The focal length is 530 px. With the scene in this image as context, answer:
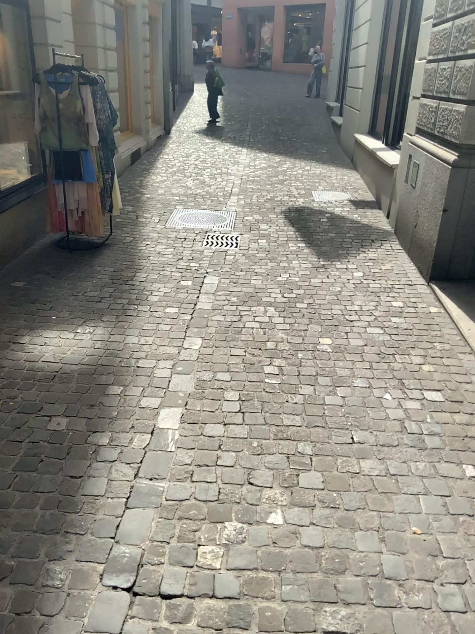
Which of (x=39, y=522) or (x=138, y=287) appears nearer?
(x=39, y=522)

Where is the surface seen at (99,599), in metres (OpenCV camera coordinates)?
(-0.43, 0.91, 1.66)

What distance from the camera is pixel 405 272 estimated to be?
4.75 meters

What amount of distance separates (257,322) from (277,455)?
1449mm

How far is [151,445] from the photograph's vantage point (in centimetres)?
240

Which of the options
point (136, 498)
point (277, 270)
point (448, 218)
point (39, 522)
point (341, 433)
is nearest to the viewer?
point (39, 522)

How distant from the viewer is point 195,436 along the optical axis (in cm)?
248

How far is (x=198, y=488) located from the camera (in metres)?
2.15

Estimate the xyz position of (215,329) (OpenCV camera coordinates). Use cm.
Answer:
(-14, 13, 355)

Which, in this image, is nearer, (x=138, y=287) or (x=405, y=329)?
(x=405, y=329)

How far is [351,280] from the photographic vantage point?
454 cm

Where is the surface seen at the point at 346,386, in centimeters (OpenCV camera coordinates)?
(61, 43, 293)

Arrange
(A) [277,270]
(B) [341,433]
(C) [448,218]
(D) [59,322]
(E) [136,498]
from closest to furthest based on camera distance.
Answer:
(E) [136,498]
(B) [341,433]
(D) [59,322]
(C) [448,218]
(A) [277,270]

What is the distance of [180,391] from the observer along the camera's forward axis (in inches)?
112

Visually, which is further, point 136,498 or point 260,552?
point 136,498

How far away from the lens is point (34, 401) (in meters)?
2.70

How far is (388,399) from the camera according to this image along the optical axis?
2.83 m

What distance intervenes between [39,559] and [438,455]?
1.70 m

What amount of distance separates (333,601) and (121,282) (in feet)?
10.2

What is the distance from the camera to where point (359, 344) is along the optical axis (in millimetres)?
3412

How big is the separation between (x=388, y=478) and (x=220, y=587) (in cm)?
89

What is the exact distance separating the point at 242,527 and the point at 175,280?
270 cm

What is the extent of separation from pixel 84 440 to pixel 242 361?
1.09 m
